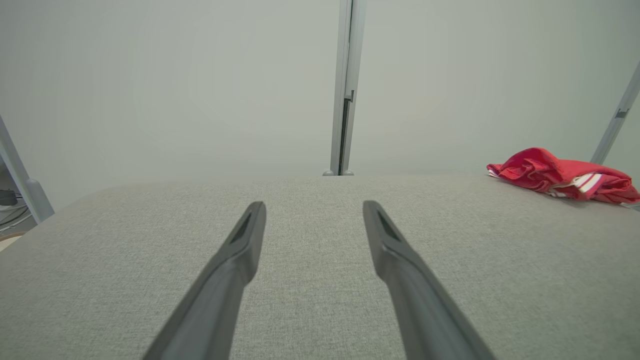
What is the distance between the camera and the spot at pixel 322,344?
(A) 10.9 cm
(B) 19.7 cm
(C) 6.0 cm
(B) 19.7 cm
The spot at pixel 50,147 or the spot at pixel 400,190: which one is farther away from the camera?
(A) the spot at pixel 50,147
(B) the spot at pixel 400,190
(A) the spot at pixel 50,147
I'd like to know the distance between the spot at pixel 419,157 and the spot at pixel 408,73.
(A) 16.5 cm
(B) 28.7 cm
(B) 28.7 cm
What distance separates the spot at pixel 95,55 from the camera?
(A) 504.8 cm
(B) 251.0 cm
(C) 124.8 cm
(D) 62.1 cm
(D) 62.1 cm
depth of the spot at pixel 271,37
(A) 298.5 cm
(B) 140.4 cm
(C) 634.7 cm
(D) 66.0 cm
(D) 66.0 cm
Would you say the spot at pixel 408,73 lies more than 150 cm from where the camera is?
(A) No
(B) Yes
(A) No
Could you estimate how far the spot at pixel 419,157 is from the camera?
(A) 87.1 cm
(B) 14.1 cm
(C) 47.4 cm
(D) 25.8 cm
(A) 87.1 cm
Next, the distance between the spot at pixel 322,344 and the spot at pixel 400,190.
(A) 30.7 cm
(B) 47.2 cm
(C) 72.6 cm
(A) 30.7 cm
